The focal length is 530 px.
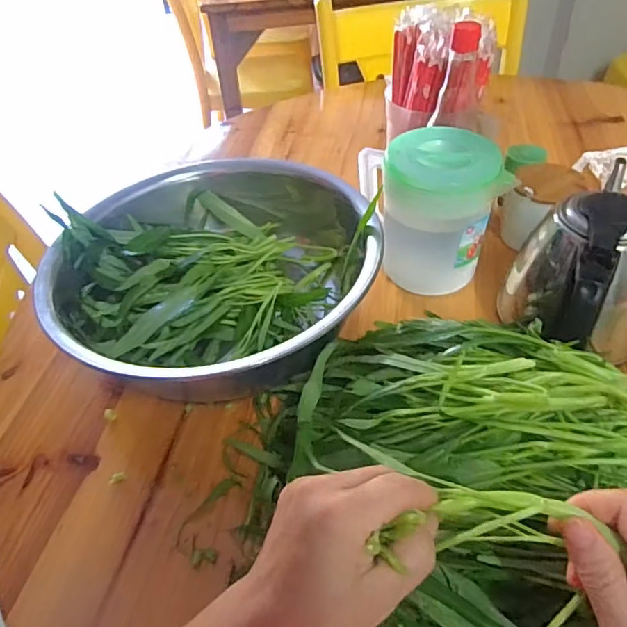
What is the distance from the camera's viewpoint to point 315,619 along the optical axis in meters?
0.247

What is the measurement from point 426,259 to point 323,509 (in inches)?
15.35

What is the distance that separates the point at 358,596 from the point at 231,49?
1470mm

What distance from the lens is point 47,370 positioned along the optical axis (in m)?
0.527

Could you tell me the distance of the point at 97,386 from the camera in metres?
0.507

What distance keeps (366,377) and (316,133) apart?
54.5 cm

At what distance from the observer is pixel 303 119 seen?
2.923ft

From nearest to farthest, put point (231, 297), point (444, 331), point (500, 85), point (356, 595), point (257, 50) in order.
point (356, 595) → point (444, 331) → point (231, 297) → point (500, 85) → point (257, 50)

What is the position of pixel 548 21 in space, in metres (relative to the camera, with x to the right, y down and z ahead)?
(0.683, -0.848, 1.540)

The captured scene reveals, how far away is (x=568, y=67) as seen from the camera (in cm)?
158.9

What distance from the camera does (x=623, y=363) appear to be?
0.501 m

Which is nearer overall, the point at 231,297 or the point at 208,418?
the point at 208,418

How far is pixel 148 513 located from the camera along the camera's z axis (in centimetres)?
42.5

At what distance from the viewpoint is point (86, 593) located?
380 mm

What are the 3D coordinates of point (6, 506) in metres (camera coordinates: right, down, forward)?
(-0.247, 0.155, 0.427)

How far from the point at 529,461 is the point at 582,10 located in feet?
5.305

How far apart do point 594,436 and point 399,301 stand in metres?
0.275

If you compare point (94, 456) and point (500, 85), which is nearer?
point (94, 456)

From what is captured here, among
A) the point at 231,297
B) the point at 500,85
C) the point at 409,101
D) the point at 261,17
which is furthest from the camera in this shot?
the point at 261,17

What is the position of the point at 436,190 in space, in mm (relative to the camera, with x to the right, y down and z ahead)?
(116, -116, 500)

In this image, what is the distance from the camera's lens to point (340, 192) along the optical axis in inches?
22.51

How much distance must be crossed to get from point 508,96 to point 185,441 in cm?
81.0

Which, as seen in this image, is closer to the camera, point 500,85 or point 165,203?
point 165,203
